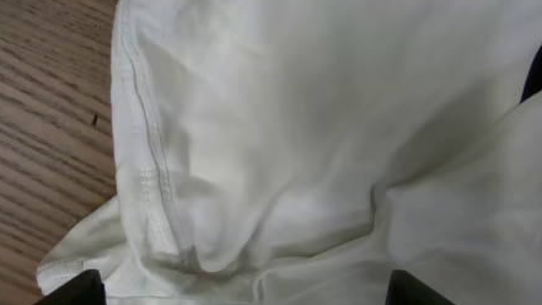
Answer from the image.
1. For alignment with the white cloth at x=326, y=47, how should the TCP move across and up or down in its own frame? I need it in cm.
Shift 2.8 cm to the right and 4.2 cm up.
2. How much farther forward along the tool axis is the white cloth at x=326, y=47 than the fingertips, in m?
Looks like 0.074 m.
